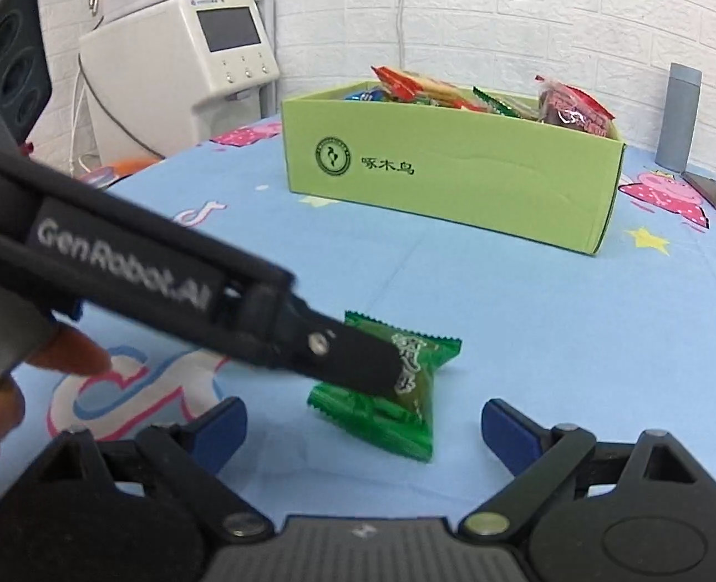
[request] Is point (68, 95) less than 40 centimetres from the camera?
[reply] No.
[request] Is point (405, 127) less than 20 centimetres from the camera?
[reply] No.
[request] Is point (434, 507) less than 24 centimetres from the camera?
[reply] Yes.
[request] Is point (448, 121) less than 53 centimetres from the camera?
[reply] Yes.
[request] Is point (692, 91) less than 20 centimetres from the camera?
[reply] No.
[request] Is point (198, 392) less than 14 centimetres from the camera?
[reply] No.
